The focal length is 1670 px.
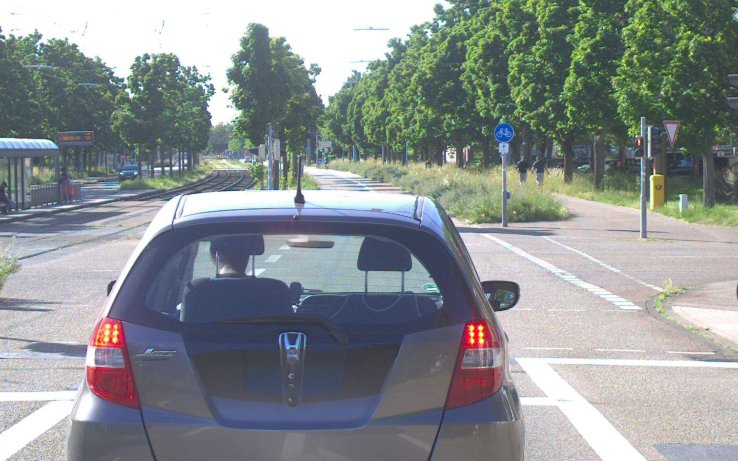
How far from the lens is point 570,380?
544 inches

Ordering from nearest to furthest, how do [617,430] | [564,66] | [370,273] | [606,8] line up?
[370,273] → [617,430] → [606,8] → [564,66]

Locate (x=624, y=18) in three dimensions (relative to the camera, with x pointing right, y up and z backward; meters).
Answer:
(10.23, 8.45, -66.77)

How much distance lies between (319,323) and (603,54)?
58.5m

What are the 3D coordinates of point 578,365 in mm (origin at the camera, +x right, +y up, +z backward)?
(1889, -1206, -15066)

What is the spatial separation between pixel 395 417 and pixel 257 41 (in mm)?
51713

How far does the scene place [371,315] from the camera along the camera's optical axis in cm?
719

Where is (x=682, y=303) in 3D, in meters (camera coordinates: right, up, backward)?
(4.32, -1.00, -23.01)

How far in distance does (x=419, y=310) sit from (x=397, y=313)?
11cm

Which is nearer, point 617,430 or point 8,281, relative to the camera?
point 617,430

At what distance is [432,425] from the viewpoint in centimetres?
574

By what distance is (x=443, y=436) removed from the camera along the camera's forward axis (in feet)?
18.9

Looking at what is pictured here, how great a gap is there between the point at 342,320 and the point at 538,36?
231ft

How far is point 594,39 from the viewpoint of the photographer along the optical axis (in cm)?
6870

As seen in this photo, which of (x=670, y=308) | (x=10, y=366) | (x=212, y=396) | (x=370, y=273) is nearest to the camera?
(x=212, y=396)

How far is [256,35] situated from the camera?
56622 mm

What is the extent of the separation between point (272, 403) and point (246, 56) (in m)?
51.9

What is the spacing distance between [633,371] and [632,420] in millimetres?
3431

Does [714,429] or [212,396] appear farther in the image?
[714,429]

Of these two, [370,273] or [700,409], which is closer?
[370,273]

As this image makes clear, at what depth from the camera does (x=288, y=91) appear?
56540 mm

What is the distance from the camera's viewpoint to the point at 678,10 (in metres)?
56.9

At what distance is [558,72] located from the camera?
76285 millimetres
